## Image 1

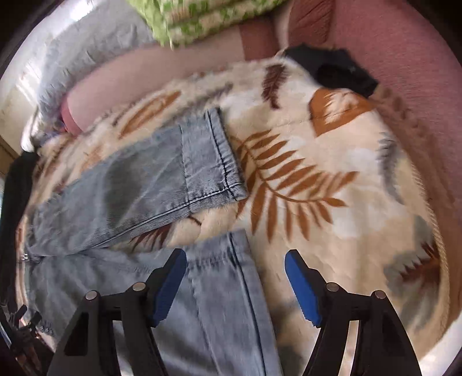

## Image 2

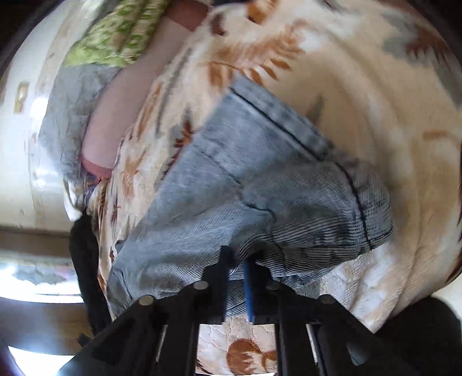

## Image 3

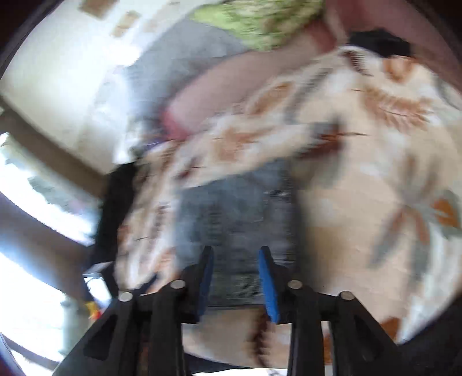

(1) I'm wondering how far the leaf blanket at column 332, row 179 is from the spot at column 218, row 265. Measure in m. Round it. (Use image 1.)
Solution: I'd say 0.15 meters.
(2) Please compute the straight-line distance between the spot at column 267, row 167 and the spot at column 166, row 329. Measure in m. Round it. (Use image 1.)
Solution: About 0.21 meters.
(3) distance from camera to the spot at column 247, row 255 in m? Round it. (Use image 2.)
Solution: Somewhere near 0.11 meters.
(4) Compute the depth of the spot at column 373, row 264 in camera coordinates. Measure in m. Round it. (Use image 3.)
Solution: It's about 0.13 meters away.
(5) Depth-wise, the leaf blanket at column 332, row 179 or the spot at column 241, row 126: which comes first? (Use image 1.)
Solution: The closer one is the leaf blanket at column 332, row 179.
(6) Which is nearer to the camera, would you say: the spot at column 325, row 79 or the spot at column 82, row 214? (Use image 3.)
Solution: The spot at column 325, row 79, it seems.
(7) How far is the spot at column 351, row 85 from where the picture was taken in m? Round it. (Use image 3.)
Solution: About 0.23 meters from the camera.
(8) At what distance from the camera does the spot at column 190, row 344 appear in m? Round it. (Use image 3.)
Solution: Estimated at 0.22 meters.
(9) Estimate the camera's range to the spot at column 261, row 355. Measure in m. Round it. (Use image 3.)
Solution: Its depth is about 0.15 meters.
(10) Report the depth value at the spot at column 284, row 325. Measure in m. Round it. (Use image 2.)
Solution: The camera is 0.05 meters from the spot at column 284, row 325.
